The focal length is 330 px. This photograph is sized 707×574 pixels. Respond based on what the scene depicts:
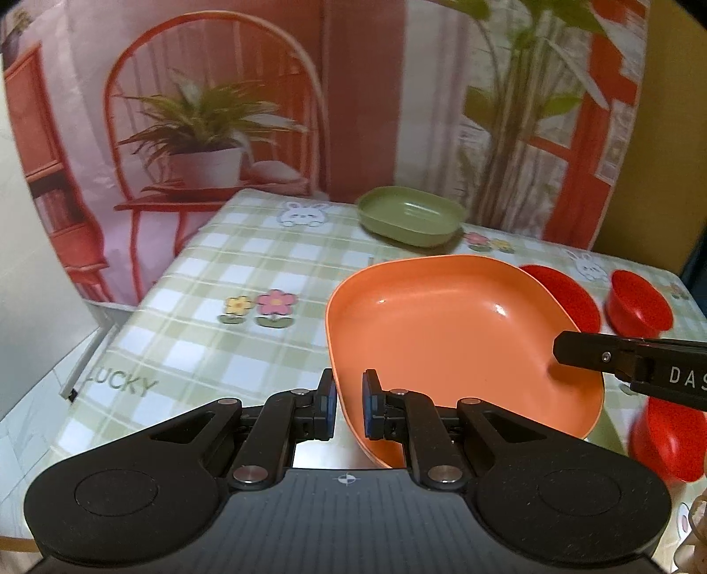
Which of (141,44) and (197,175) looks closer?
(141,44)

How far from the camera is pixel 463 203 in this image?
1.682ft

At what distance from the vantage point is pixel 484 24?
304mm

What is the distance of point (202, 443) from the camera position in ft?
0.216

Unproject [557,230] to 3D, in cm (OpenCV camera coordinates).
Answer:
(37.1, -11.0, 50.2)

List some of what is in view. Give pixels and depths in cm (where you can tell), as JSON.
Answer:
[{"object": "printed backdrop", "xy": [222, 88], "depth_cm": 40.3}, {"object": "orange plate", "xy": [447, 336]}, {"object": "table", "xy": [229, 264], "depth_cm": 38.6}]

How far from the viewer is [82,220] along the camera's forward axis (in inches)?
21.60

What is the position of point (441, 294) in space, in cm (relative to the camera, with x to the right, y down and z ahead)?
(6.7, 0.2, 23.8)

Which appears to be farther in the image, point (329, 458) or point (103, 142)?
point (103, 142)

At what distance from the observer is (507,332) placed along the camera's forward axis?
0.705 feet

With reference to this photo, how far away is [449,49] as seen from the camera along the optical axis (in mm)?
341

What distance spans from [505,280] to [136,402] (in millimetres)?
322

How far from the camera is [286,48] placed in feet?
1.183

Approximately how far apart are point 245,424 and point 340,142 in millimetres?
464

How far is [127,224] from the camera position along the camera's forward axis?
57.3cm

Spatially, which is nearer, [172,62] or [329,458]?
[329,458]

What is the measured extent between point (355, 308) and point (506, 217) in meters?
0.416

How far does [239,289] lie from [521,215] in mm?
458
